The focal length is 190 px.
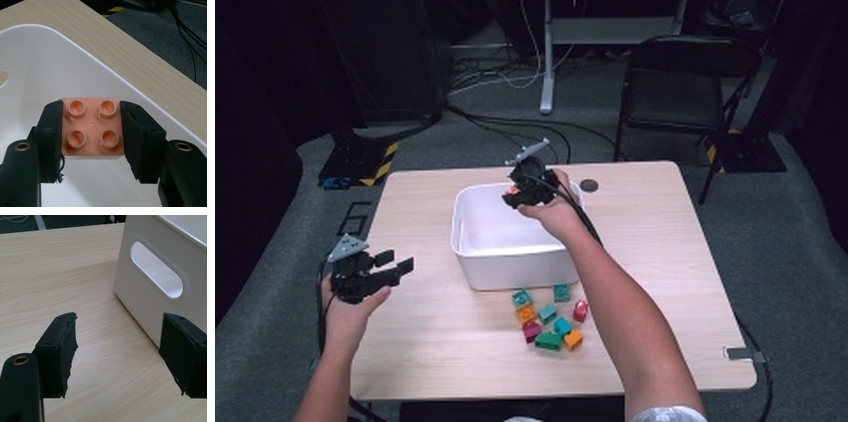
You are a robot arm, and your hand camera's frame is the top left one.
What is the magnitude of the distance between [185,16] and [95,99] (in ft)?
5.71

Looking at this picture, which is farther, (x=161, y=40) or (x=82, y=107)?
(x=161, y=40)

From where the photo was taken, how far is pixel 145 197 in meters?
0.23

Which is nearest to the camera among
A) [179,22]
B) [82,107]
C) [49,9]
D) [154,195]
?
[82,107]

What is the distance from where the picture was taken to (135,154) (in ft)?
0.27

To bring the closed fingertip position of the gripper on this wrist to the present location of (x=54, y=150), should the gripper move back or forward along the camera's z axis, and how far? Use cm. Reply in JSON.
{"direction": "back", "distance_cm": 4.2}

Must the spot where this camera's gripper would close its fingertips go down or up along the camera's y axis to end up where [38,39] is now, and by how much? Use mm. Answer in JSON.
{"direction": "up", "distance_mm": 68}

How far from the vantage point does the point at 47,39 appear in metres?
0.17

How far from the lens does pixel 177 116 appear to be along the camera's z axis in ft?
1.06

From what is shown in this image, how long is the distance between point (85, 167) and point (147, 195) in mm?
79

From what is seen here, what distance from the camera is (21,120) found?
252mm

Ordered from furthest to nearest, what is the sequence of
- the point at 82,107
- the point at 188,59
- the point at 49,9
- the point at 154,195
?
1. the point at 188,59
2. the point at 49,9
3. the point at 154,195
4. the point at 82,107

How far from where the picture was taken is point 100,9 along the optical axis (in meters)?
1.42

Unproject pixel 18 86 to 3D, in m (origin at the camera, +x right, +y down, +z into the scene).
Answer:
(-0.101, -0.020, 0.210)

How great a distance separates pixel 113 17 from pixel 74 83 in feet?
4.61

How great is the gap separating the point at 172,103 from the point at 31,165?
1.012ft

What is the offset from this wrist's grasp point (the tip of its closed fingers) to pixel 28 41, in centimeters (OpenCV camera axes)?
(-6.3, -6.7, 5.8)

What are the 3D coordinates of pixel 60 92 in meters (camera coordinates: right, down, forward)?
(-0.052, -0.013, 0.223)

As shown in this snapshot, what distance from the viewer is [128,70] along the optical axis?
352mm

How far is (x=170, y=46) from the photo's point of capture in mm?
1382

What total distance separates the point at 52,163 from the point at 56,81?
5.91 inches

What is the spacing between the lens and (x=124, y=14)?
1.48 metres

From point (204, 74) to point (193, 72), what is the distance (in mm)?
70

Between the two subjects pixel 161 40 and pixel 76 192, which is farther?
pixel 161 40

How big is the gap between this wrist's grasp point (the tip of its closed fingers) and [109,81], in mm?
50

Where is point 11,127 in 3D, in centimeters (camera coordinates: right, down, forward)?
(-12.8, 3.3, 24.5)

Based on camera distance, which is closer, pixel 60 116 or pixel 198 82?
pixel 60 116
